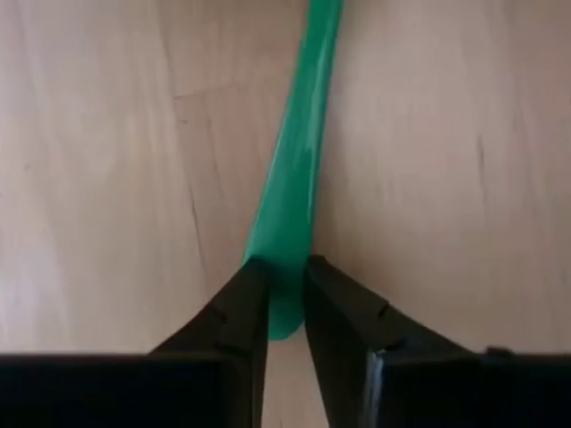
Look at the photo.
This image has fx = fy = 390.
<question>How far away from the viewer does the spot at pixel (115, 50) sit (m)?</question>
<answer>0.115</answer>
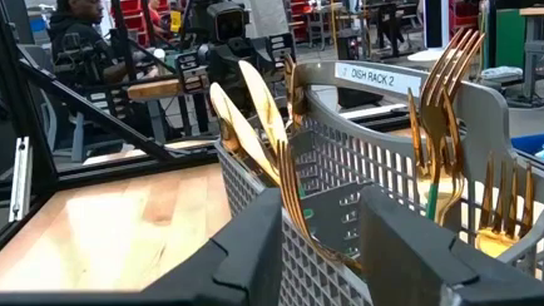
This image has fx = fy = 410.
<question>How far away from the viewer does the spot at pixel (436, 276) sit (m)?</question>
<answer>0.063</answer>
